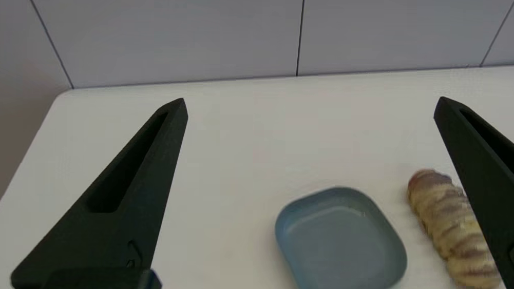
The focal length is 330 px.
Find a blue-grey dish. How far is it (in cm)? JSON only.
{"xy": [339, 241], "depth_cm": 39.4}
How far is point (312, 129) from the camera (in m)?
0.541
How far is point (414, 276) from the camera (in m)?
0.370
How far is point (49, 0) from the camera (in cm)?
47.9
